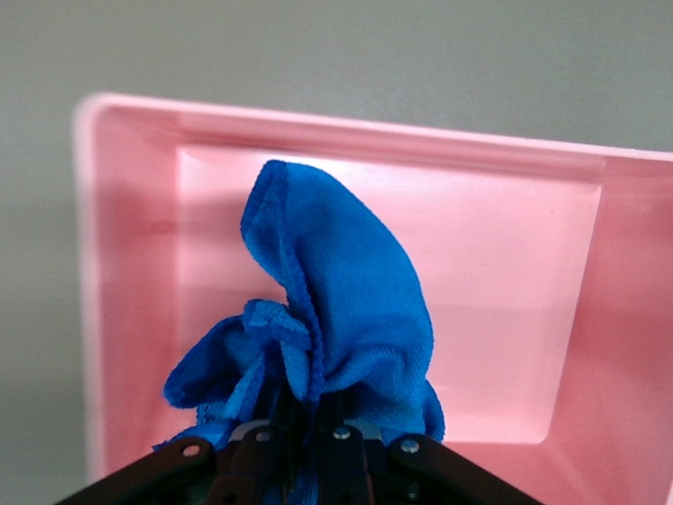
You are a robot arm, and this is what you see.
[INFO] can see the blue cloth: Y
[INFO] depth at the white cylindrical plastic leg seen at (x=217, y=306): white cylindrical plastic leg not visible
